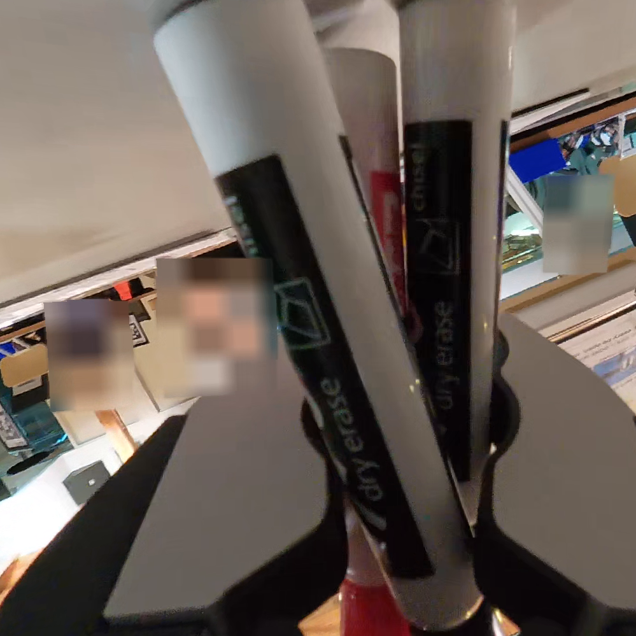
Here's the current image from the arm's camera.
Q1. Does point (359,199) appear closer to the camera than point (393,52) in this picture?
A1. yes

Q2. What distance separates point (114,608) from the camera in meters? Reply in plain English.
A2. The camera is 0.066 meters from point (114,608).

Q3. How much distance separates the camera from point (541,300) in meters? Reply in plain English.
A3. 0.338 meters from the camera.

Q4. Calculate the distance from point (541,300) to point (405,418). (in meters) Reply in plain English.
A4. 0.307 meters or so.

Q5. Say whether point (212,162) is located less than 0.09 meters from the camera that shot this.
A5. yes

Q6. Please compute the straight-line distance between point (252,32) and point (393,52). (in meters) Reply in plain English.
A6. Close to 0.053 meters.

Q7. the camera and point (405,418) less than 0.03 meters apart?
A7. no

